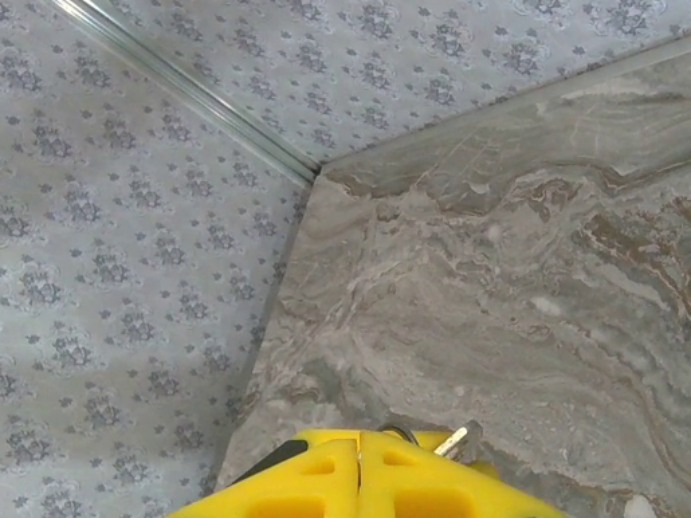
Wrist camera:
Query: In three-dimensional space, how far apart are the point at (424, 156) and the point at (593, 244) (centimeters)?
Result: roughly 29.1cm
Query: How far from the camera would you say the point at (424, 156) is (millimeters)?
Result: roughly 704mm
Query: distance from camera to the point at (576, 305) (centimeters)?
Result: roughly 45.5cm
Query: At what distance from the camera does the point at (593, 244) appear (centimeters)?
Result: roughly 46.9cm
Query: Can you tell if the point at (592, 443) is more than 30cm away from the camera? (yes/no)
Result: yes
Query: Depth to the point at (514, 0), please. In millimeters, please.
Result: roughly 537mm
